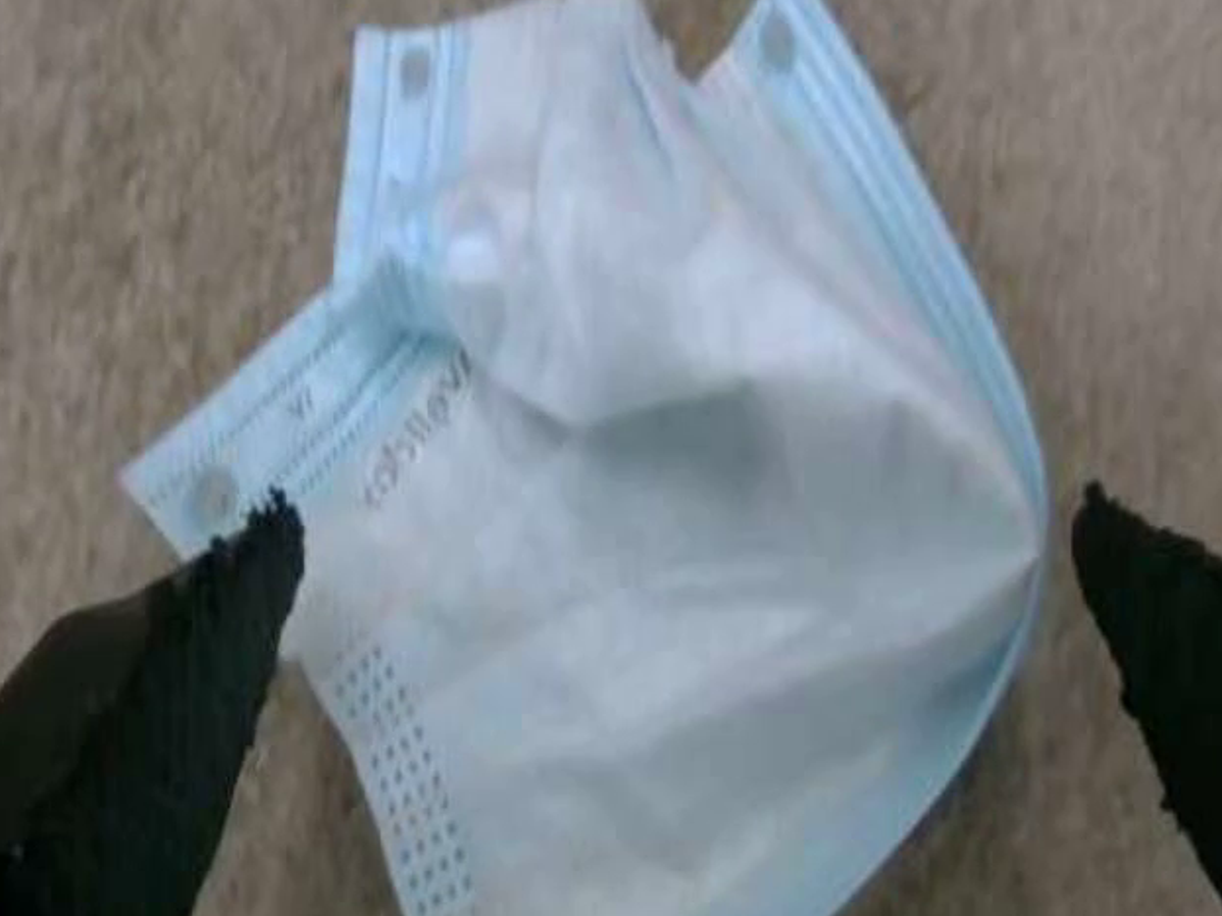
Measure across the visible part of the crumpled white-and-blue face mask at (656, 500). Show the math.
True span ≈ 10.5 cm
Opposite edges: (306, 677), (995, 330)
Span in the image = √((995 - 306)² + (677 - 330)²) = 771 px
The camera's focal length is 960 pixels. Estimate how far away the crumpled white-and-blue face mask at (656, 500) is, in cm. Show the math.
Depth = focal length · true span / span in the image = 960 · 10.5 / 771 = 13.1 cm
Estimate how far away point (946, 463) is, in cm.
12.5
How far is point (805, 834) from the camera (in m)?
0.13
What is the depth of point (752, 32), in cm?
16.0
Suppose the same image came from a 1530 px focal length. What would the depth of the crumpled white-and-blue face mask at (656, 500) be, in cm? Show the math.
Depth = focal length · true span / span in the image = 1530 · 10.5 / 771 = 20.8 cm
